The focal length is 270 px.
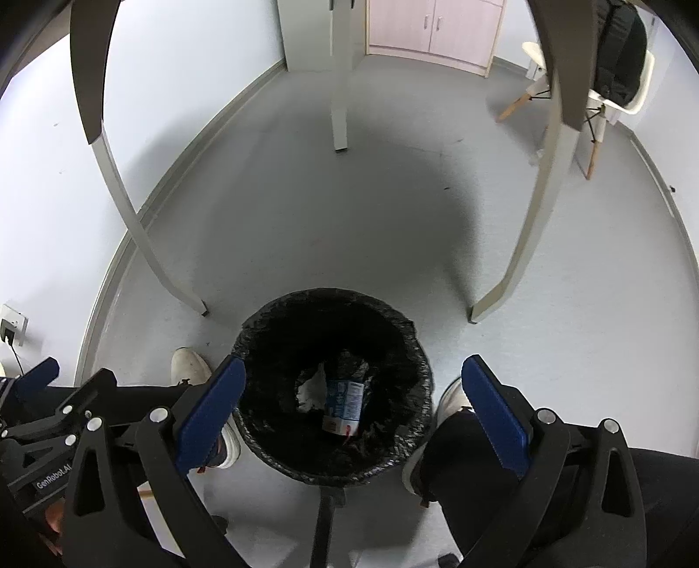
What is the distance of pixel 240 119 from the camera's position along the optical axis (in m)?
0.946

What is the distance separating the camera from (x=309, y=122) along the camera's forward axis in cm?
90.2

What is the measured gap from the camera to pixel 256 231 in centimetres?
69.5

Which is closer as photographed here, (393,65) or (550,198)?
(550,198)

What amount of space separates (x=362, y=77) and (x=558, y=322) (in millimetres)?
1373

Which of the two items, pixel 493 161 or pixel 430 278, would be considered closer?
pixel 430 278

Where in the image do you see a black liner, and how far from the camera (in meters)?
(406, 332), 0.326 meters

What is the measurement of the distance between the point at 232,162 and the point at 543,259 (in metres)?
1.071

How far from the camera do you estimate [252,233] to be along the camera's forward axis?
694mm

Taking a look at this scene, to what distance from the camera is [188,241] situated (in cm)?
69.2

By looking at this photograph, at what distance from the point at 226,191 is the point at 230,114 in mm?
525

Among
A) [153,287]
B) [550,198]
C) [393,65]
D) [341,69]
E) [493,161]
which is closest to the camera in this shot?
[550,198]

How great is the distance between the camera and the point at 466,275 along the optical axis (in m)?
0.633

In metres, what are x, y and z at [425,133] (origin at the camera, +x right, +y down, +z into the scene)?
(0.260, -0.566, 0.864)

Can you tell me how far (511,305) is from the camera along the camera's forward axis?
1.968ft

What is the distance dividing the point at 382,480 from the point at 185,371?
1.584 ft

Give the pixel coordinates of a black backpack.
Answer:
(616, 53)

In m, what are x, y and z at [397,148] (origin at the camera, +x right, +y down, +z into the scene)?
(0.142, -0.461, 0.821)

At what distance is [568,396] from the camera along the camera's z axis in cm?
49.6
